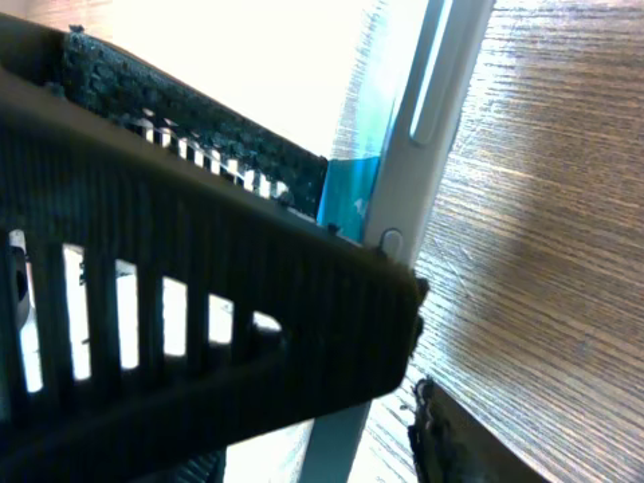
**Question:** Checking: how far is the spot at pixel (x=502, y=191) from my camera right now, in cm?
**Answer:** It's roughly 13.1 cm from the lens.

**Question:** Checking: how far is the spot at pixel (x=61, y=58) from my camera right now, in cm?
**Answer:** It's roughly 10.7 cm from the lens.

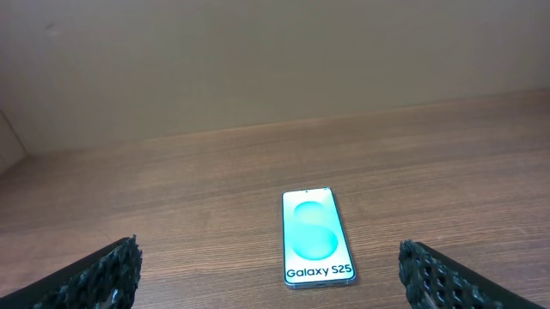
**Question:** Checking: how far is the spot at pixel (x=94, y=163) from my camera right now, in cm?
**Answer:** It's roughly 54.5 cm from the lens.

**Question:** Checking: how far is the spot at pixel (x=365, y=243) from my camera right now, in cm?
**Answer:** It's roughly 30.6 cm from the lens.

